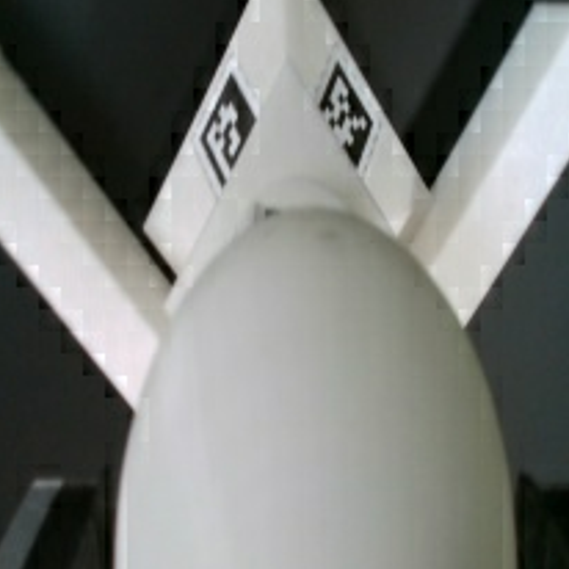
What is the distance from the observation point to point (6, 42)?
0.17m

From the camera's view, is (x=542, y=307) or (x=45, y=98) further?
(x=542, y=307)

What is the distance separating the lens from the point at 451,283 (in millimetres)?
166

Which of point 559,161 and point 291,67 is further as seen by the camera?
point 559,161

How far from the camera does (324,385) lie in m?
0.05

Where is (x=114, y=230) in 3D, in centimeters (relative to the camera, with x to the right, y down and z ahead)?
(-7.0, -1.2, 17.9)

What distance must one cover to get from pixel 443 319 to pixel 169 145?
14.3cm

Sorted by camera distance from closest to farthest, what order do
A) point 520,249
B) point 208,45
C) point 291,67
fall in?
point 291,67, point 208,45, point 520,249

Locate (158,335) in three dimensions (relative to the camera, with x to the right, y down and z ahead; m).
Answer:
(-0.049, 0.011, 0.170)

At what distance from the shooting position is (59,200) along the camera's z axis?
160 millimetres

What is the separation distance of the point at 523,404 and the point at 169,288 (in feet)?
0.56

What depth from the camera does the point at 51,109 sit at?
0.587 ft

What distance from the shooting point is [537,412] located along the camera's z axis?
21.3cm

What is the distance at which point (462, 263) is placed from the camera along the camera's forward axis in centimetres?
16.5

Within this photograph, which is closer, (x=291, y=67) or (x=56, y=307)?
(x=291, y=67)

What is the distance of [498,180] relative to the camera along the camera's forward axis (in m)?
0.16

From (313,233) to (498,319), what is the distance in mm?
169

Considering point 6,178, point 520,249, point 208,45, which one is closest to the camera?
point 6,178

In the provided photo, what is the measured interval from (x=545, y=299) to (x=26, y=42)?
232mm

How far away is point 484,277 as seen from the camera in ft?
0.55

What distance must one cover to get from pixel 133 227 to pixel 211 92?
4.9cm

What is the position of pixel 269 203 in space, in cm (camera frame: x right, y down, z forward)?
(-0.4, -1.3, 12.2)

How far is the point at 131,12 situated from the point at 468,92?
0.14 meters
